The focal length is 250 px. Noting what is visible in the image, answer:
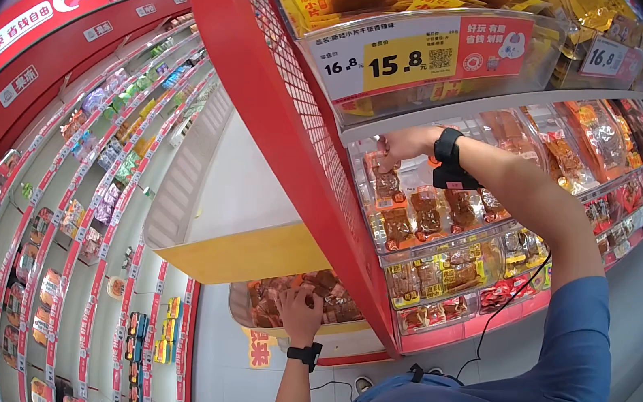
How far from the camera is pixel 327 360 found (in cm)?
97.3

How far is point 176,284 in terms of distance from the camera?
1.588 meters

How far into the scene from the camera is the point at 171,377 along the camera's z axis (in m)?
1.060

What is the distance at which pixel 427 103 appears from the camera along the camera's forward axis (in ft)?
0.629

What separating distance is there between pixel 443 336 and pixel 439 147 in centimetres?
92.3

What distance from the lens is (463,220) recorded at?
1.100ft

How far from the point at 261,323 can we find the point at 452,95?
0.609 meters

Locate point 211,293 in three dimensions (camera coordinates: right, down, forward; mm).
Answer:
(-812, 674, 1615)

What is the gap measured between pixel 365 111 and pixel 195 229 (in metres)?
0.383

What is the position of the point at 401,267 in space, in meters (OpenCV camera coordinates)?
(0.171, 0.140, 0.498)

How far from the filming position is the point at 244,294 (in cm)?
62.0

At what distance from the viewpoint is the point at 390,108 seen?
0.195 metres

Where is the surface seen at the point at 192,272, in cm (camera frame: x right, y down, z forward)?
(-19.1, 10.2, 32.0)

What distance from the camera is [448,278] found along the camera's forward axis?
0.472 metres

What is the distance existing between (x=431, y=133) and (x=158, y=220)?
0.450 metres

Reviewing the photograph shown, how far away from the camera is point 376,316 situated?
39.5cm
